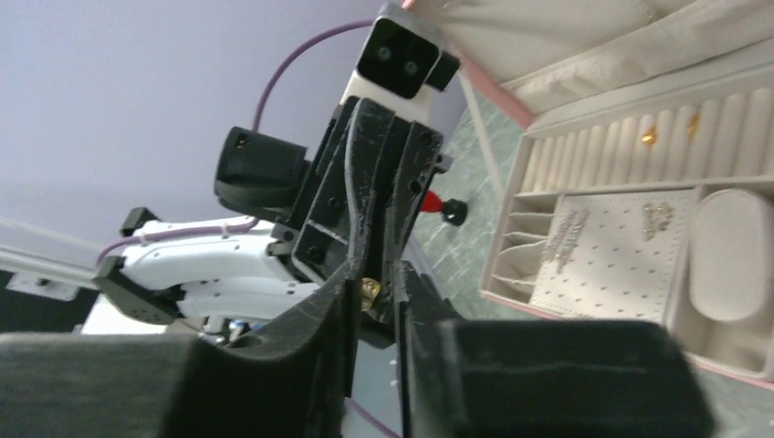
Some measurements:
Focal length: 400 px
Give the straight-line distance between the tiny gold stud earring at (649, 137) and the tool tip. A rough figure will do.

10 inches

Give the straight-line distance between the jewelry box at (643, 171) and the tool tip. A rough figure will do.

9 inches

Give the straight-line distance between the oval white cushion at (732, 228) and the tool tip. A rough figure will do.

8 inches

